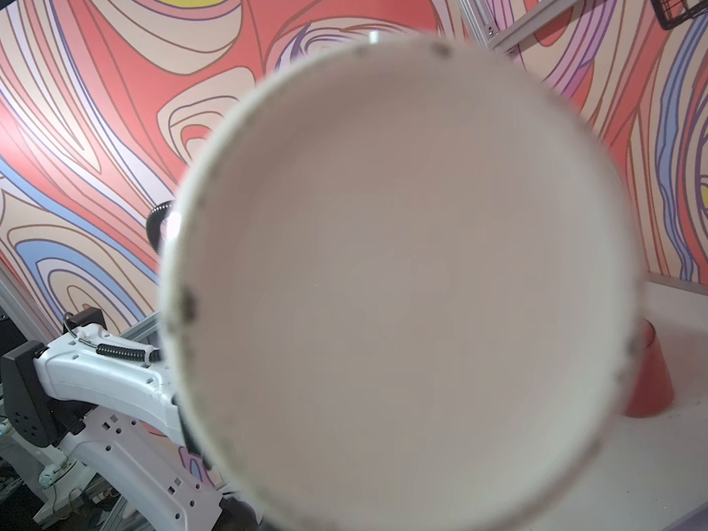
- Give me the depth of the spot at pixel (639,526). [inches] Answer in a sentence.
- Relative to the camera, the spot at pixel (639,526) sits at a depth of 13.4 in.
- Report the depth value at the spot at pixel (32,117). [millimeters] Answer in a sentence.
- Relative to the camera, the spot at pixel (32,117) sits at a depth of 594 mm.
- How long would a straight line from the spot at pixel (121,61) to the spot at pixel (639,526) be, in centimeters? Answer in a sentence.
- Measured point to point, the spot at pixel (121,61) and the spot at pixel (639,526) are 94.9 cm apart.
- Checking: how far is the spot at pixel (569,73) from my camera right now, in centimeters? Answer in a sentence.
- From the viewpoint of this photo, the spot at pixel (569,73) is 58.0 cm away.
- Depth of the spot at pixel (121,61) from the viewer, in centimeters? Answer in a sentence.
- Along the camera's viewing axis, the spot at pixel (121,61) is 59.9 cm out.
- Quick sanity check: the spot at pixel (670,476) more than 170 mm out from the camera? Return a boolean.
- True
